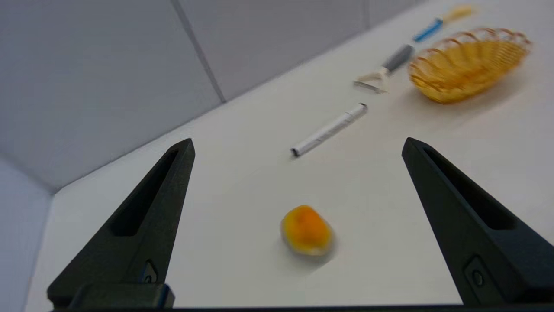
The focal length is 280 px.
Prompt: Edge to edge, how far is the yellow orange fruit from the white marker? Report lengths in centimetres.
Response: around 13.0 centimetres

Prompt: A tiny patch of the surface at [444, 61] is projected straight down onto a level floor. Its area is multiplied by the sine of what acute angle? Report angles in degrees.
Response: around 42°

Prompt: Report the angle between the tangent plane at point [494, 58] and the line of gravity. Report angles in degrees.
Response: around 61°

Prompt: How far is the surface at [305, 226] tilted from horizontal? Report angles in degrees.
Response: around 11°

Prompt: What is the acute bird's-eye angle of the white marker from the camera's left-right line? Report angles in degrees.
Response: around 31°

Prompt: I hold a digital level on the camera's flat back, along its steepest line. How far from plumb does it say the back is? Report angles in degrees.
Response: around 42°

